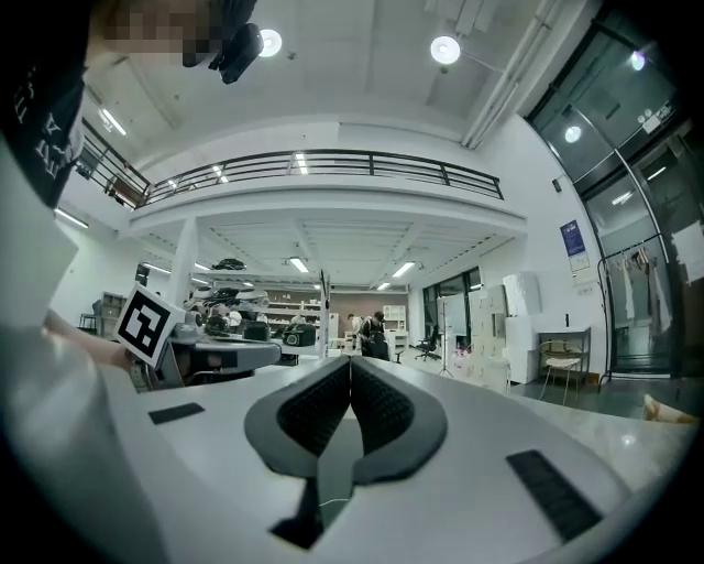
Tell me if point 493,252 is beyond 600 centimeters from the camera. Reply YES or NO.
NO
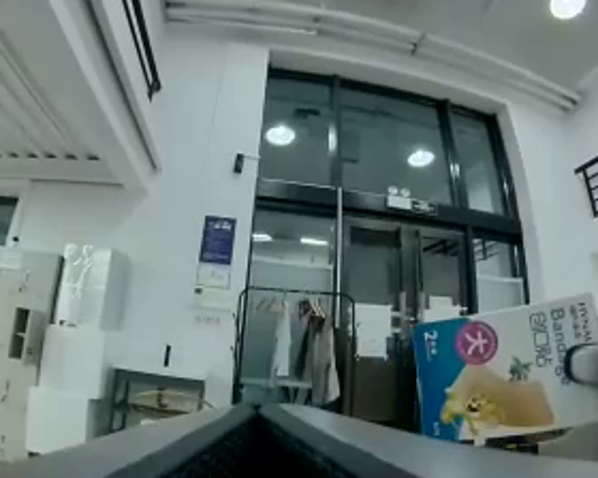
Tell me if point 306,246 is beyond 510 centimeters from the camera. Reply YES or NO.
NO
